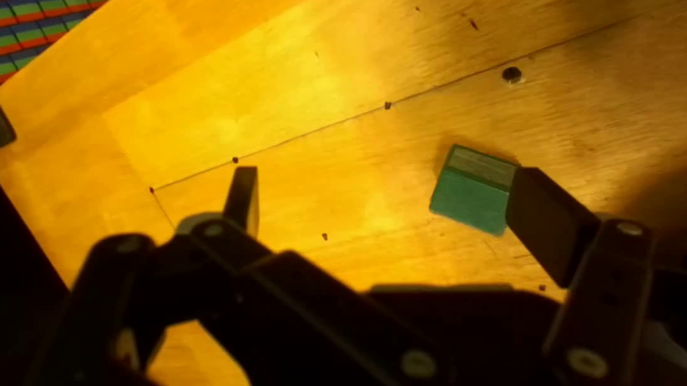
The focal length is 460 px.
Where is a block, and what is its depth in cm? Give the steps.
Pixel: (473, 188)
Edges: (464, 224), (488, 155)
Span in the image = √((488 − 464)² + (224 − 155)²) = 73 px
Actual span ≈ 4.3 cm
Distance = focal length × actual span ÷ span in the image = 460 × 4.3 ÷ 73 = 27.1 cm
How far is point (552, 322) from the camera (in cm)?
8.0
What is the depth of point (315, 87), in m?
0.311
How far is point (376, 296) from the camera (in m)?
0.096
